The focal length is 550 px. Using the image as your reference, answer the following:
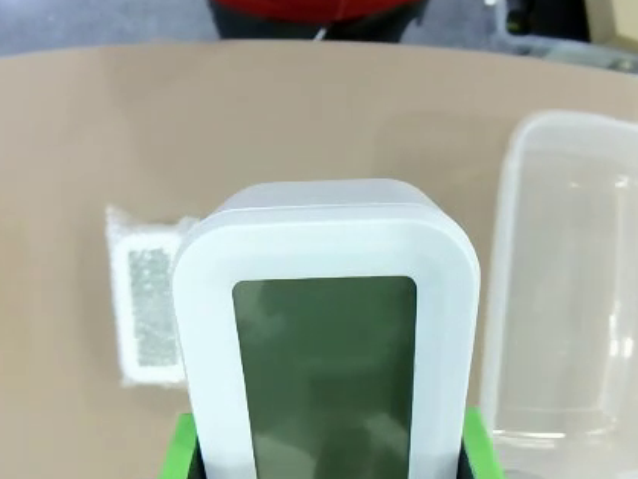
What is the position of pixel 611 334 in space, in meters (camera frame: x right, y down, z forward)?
(0.311, 0.097, 0.529)

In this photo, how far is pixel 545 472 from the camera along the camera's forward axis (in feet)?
1.467

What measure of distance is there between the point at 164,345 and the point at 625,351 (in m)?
0.474

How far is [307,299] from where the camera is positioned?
108 mm

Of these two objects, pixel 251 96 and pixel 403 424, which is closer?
pixel 403 424

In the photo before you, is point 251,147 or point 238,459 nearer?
point 238,459

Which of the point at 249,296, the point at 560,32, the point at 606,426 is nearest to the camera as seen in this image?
the point at 249,296

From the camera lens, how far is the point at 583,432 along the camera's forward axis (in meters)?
0.527

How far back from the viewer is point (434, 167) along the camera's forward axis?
540 millimetres

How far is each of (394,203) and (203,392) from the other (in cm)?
5.6

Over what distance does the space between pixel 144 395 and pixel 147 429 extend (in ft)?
0.122

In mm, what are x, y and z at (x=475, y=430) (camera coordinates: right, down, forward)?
(37, 45, 124)

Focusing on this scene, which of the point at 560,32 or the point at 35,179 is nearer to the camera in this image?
the point at 35,179

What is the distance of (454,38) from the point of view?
1.467 meters

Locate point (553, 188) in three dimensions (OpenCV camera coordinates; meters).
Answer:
(0.240, -0.055, 0.535)

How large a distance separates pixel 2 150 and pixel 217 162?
0.849 ft

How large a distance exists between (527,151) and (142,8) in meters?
1.340

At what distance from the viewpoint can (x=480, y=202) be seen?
0.538 m

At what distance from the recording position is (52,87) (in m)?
0.555

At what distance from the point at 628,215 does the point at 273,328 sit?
1.779 ft

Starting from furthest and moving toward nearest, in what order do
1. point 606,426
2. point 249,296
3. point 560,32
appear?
point 560,32 > point 606,426 > point 249,296

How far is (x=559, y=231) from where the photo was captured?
1.752 ft

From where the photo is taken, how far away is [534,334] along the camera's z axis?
53.3 centimetres
